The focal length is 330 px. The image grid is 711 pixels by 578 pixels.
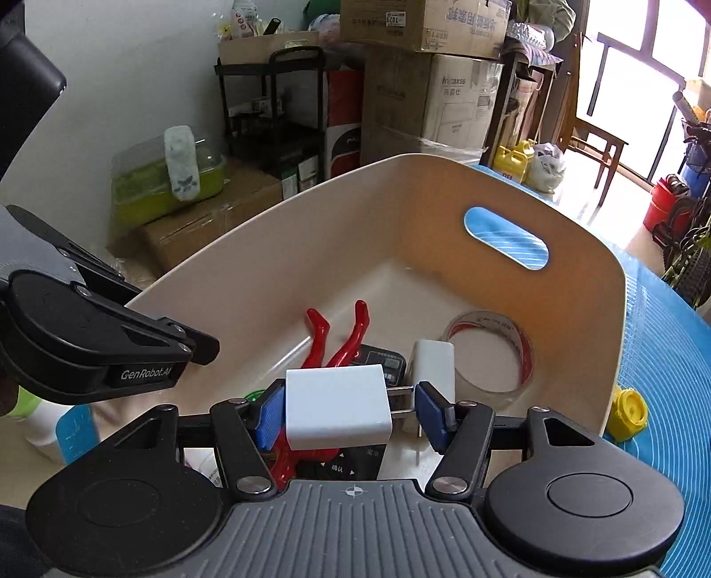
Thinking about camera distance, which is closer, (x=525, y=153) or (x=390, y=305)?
(x=390, y=305)

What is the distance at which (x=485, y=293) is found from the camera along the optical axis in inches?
11.10

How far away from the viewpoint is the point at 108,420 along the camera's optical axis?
4.20 inches

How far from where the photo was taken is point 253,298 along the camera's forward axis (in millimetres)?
208

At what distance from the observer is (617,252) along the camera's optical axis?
1.240 feet

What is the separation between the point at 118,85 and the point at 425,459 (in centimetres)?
115.2

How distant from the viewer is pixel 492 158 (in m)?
1.149

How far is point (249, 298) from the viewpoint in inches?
8.02

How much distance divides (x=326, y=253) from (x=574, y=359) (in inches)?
7.64

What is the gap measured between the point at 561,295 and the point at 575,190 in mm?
1852

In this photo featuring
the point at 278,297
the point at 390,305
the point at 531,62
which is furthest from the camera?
the point at 531,62

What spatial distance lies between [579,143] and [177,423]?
2.310 meters

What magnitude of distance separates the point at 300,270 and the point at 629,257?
0.486 m

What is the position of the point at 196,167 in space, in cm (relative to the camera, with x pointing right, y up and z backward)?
(-39.1, 36.0, -70.1)

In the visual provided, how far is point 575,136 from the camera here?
144.9cm

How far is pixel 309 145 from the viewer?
925mm

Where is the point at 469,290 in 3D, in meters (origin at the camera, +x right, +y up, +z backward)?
(0.105, 0.021, -0.292)

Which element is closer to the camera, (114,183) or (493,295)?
(493,295)

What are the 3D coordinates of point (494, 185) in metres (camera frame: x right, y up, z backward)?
(0.110, 0.100, -0.231)

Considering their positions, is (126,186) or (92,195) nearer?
(126,186)

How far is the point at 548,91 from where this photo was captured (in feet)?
3.971

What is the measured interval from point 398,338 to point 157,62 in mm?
1078

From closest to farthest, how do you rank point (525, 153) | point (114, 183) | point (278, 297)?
point (278, 297), point (114, 183), point (525, 153)
